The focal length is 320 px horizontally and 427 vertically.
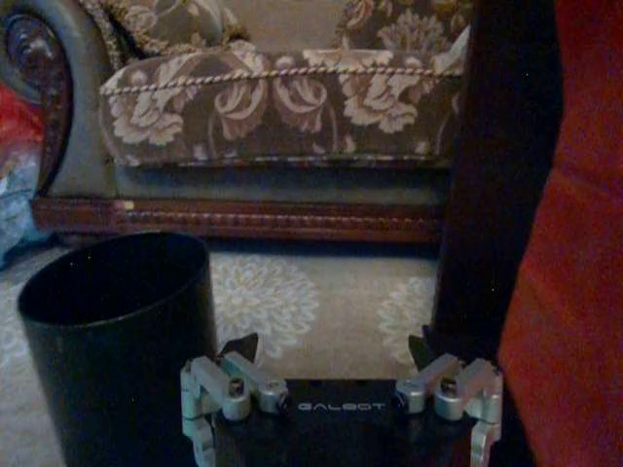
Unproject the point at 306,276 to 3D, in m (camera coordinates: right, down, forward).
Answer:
(-0.027, 0.085, 0.954)

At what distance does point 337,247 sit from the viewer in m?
1.100

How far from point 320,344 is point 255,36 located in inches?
50.32

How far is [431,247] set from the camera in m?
1.092

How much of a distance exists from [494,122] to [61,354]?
0.646 m

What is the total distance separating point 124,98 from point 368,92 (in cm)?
62.6

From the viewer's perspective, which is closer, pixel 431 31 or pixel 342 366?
pixel 342 366

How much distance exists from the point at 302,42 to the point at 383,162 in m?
0.949

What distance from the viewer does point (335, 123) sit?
0.798m

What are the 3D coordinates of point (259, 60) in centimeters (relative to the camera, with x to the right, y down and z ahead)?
(-14.3, -34.4, 81.1)

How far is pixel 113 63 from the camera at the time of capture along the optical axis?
89.7 cm

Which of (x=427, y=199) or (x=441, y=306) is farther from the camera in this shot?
(x=427, y=199)

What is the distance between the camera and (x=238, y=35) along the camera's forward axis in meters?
1.456

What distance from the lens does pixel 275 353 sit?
70.9cm

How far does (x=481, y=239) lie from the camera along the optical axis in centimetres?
57.5

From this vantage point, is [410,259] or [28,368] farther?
[410,259]

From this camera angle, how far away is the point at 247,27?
1.556 m

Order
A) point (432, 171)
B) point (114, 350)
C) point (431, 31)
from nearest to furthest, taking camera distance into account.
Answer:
point (114, 350)
point (432, 171)
point (431, 31)

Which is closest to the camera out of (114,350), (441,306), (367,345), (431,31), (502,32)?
(114,350)

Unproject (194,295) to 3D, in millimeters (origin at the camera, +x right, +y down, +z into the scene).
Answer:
(-152, 53, 398)

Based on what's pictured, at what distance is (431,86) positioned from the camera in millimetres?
785

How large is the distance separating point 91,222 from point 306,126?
27.91 inches

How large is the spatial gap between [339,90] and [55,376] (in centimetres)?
68.7
